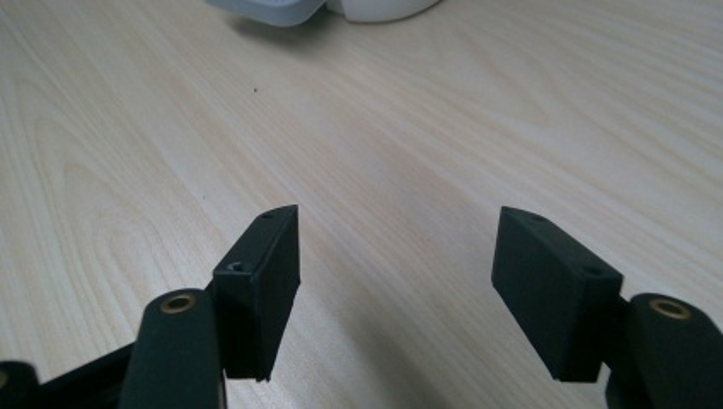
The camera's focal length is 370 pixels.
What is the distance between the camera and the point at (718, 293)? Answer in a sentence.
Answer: The z-distance from the camera to the point at (718, 293) is 119 mm.
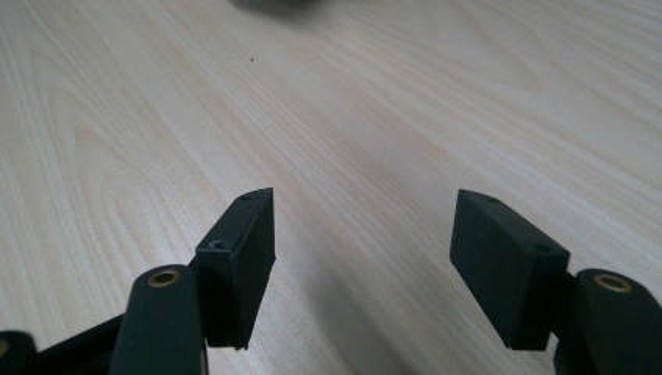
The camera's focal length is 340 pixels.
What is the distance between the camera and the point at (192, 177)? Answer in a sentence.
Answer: The z-distance from the camera to the point at (192, 177) is 150 mm.
